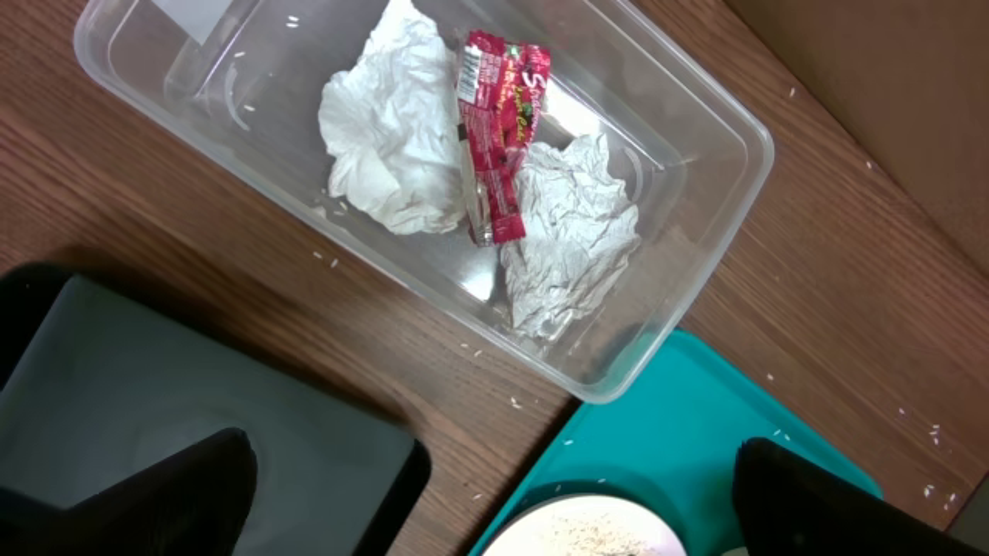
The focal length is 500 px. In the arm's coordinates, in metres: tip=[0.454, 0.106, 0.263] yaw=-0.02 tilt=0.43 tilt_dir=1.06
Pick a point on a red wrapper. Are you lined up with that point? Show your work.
Red wrapper: pixel (502, 79)
Where the gripper would land: (413, 297)
Offset right in the image: about 0.055 m
Offset up in the image: about 0.145 m
Image right, in the arm's axes = (cos(yaw), sin(yaw)) = (cos(-0.02), sin(-0.02)) = (1.000, -0.020)
Image up, in the arm's axes = (-sin(yaw), cos(yaw)) = (0.020, 1.000)
Move = offset right * image right + offset up * image up = 0.055 * (1.000, -0.020) + 0.145 * (0.020, 1.000) = (0.058, 0.144) m
Target = tip + move = (0.454, 0.106) + (0.058, 0.144) = (0.512, 0.250) m
Length of the move = sqrt(0.058^2 + 0.144^2) = 0.155 m
Lined up (within 0.02 m)? 0.155 >= 0.02, so no
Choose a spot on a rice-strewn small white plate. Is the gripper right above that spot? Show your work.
Rice-strewn small white plate: pixel (592, 524)
Where the gripper would land: (413, 297)
Offset right in the image: about 0.138 m
Offset up in the image: about -0.179 m
Image right, in the arm's axes = (cos(yaw), sin(yaw)) = (cos(-0.02), sin(-0.02)) = (1.000, -0.020)
Image up, in the arm's axes = (-sin(yaw), cos(yaw)) = (0.020, 1.000)
Move = offset right * image right + offset up * image up = 0.138 * (1.000, -0.020) + (-0.179) * (0.020, 1.000) = (0.134, -0.182) m
Target = tip + move = (0.454, 0.106) + (0.134, -0.182) = (0.588, -0.076) m
Length of the move = sqrt(0.134^2 + (-0.182)^2) = 0.226 m
Lined up (within 0.02 m)? 0.226 >= 0.02, so no
